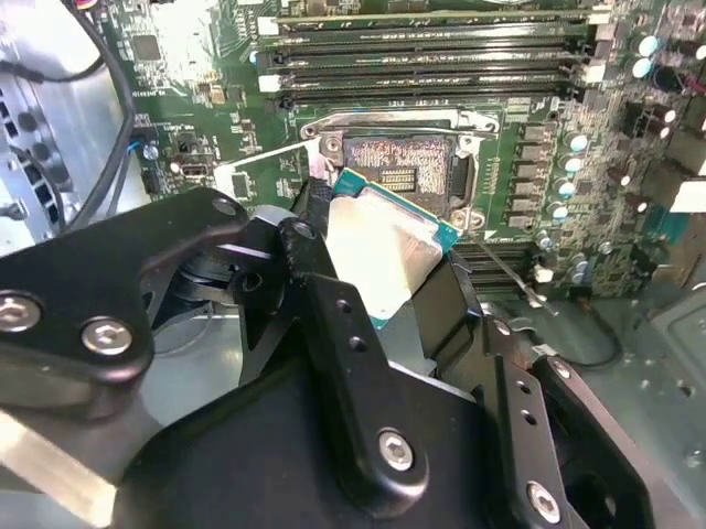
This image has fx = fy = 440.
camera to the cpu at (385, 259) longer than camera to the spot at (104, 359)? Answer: Yes.
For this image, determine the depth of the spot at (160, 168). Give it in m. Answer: 0.243 meters.
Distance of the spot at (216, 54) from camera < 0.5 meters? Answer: Yes.
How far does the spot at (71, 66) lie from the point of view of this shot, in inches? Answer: 8.8 inches.
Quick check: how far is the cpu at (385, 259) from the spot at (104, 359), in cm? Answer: 10.1 centimeters.
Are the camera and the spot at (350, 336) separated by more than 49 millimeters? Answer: Yes.
